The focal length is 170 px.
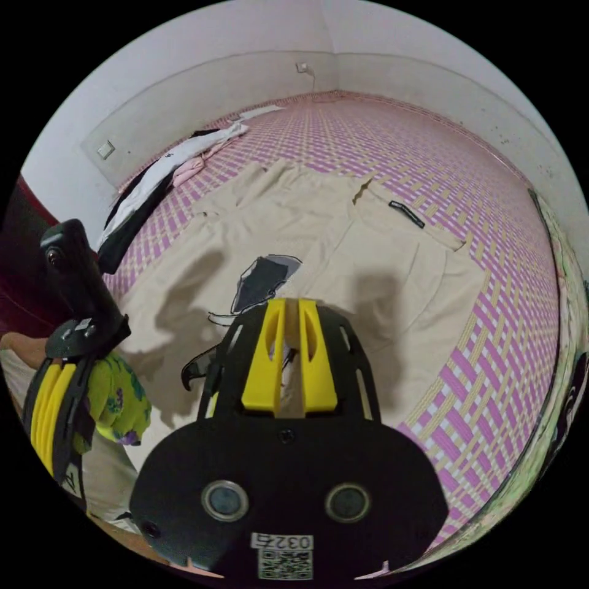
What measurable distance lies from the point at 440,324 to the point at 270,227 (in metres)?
0.274

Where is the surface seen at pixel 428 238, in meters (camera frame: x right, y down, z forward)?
(0.212, -0.099, 0.220)

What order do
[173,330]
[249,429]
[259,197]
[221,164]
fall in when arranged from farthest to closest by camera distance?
1. [221,164]
2. [259,197]
3. [173,330]
4. [249,429]

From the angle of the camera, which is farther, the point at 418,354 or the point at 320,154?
the point at 320,154

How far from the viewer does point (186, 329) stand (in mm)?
214

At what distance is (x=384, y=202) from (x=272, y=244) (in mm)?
218

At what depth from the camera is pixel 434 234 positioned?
8.78 inches

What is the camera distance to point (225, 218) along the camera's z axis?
0.285 m

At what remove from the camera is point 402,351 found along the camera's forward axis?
16.1 cm

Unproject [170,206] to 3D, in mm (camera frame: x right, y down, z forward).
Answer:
(-351, -264, 374)

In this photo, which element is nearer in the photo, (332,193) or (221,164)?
(332,193)

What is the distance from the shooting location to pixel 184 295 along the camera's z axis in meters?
0.235

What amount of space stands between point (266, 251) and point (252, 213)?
0.096 meters

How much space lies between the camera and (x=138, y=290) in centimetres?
25.8

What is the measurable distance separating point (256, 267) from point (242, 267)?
22 millimetres

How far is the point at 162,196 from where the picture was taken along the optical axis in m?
0.432

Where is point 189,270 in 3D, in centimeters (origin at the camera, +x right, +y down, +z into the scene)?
(-17.1, -4.8, 25.1)

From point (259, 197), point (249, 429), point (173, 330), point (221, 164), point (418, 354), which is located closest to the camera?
point (249, 429)

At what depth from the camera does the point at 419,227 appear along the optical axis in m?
0.231

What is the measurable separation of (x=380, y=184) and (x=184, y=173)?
2.008 feet

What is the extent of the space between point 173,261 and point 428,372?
411 millimetres

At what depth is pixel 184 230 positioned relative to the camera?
0.981 ft
